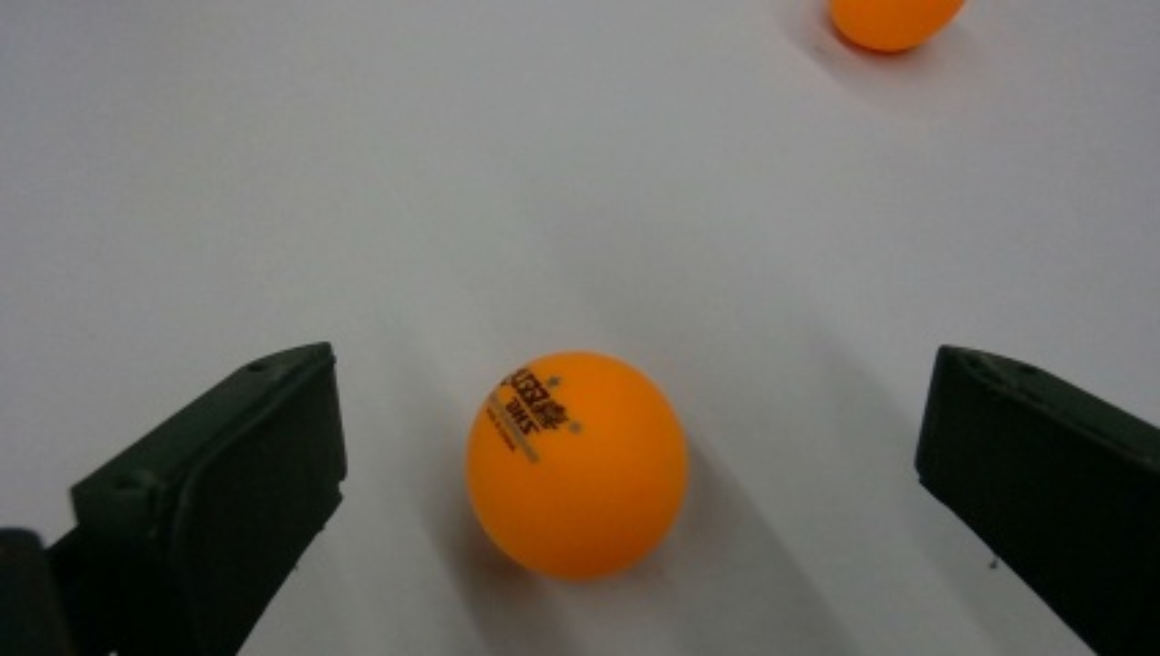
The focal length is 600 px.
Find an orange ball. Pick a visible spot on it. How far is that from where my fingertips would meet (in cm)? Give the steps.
Where the fingertips would meet: at (625, 373), depth ≈ 11.2 cm
Orange ball: at (578, 460), depth ≈ 8.9 cm
Ahead = object depth − fingertip depth = 8.9 − 11.2 = -2.3 cm
Right of the fingertips ≈ -0.9 cm
Down from the fingertips ≈ 1.1 cm
Straight-line distance = √(ahead² + right² + down²) = √((-2.3)² + (-0.9)² + 1.1²) = 2.7 cm
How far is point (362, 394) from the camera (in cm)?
13.2
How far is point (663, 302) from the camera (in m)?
0.146
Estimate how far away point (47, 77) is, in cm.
17.0
